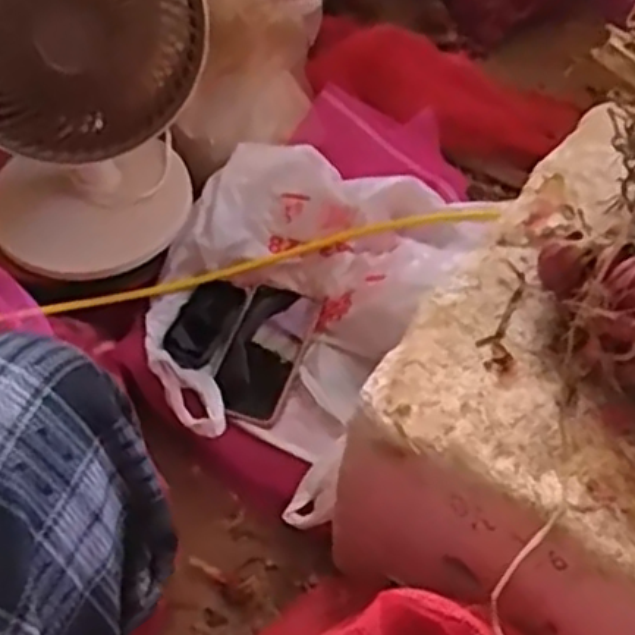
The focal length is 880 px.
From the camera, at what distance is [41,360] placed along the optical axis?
437 mm

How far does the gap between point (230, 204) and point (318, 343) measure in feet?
0.582

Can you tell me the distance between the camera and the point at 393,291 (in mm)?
880

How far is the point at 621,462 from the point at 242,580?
0.400 meters

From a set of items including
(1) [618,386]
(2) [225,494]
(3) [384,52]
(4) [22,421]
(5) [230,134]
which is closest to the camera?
(4) [22,421]

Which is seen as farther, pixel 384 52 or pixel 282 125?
pixel 384 52

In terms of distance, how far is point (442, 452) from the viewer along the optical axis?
56.7 cm

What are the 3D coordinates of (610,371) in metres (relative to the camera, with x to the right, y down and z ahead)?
(0.188, 0.035, 0.564)

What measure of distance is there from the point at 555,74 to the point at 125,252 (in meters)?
0.815

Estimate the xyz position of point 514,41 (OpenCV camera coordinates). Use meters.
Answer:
(0.321, -0.450, 1.472)

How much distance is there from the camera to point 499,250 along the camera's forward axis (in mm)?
660

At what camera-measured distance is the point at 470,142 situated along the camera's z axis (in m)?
1.257

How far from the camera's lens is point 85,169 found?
92.1cm

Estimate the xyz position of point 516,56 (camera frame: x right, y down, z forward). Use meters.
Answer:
(0.321, -0.419, 1.449)

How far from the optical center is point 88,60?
0.786 meters

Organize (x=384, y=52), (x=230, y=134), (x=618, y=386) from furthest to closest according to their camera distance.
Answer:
(x=384, y=52), (x=230, y=134), (x=618, y=386)

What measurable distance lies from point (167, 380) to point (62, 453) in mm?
458

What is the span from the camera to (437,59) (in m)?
1.186

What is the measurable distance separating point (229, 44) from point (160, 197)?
0.566ft

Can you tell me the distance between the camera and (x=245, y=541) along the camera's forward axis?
84.3 cm

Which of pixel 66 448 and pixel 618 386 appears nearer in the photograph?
pixel 66 448

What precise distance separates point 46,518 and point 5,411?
2.15 inches

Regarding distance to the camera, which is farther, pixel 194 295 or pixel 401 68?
pixel 401 68
